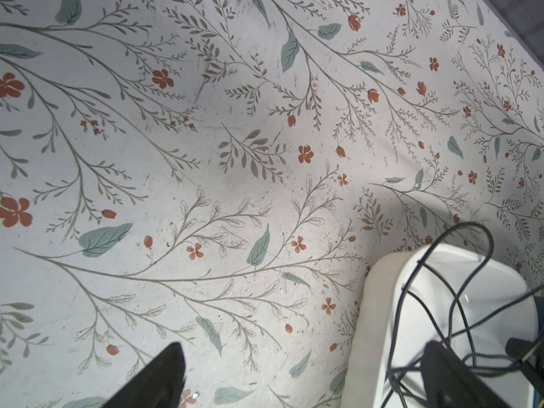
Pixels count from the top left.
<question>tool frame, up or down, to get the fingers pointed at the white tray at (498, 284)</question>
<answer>It's down in the gripper's frame.</answer>
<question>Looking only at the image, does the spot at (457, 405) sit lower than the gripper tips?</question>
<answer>Yes.</answer>
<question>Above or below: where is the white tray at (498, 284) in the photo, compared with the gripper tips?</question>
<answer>In the photo, the white tray at (498, 284) is above the gripper tips.</answer>
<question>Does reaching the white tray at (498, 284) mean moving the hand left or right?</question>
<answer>For the white tray at (498, 284), it's right.</answer>
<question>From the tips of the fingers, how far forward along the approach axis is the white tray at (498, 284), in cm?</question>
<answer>The white tray at (498, 284): 14.0 cm.</answer>
